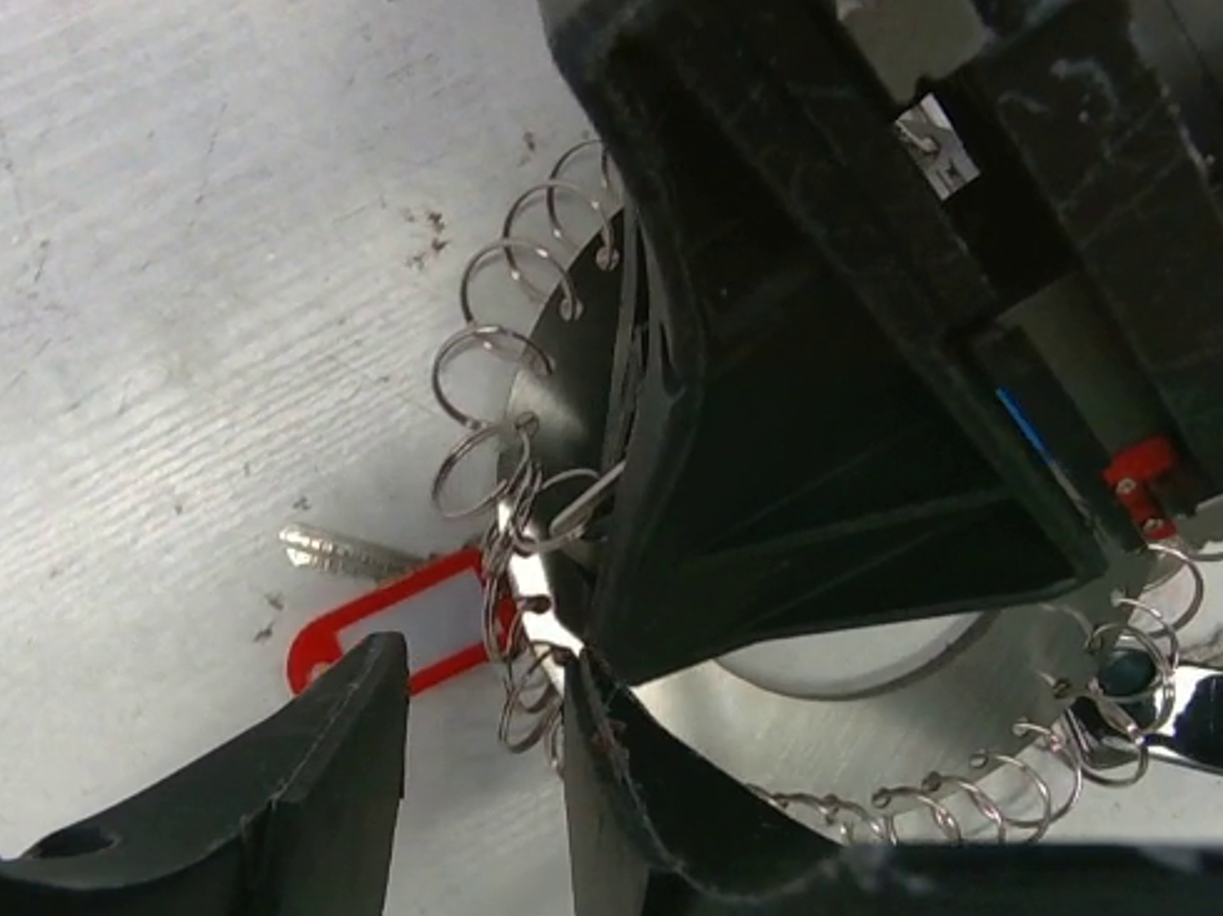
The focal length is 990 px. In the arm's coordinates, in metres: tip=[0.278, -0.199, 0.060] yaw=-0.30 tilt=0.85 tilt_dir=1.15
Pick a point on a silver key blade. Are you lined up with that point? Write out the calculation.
Silver key blade: pixel (315, 550)
Going straight down, the gripper lands at: (459, 625)
Offset right in the picture ≈ -0.029 m
Offset up in the picture ≈ 0.015 m
Picture right, in the arm's axes = (cos(yaw), sin(yaw)) = (cos(-0.30), sin(-0.30)) = (0.955, -0.296)
Picture up, in the arm's axes = (-sin(yaw), cos(yaw)) = (0.296, 0.955)
Move = offset right × picture right + offset up × picture up = -0.029 × (0.955, -0.296) + 0.015 × (0.296, 0.955) = (-0.023, 0.023) m
New position = tip + move = (0.278, -0.199) + (-0.023, 0.023) = (0.255, -0.176) m
Distance to move = √((-0.023)² + 0.023²) = 0.033 m
Lined up (within 0.02 m)? 0.033 ≥ 0.02, so no
